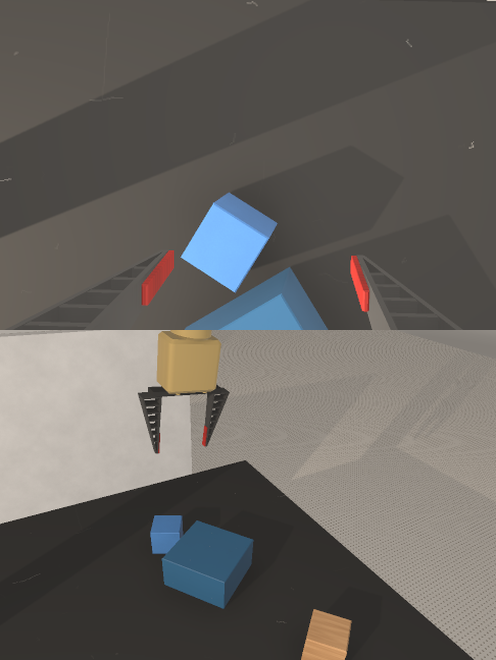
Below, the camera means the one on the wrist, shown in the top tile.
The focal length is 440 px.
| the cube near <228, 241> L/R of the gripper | left |
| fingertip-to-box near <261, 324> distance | 10.7 cm |
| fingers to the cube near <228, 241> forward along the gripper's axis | 9.5 cm |
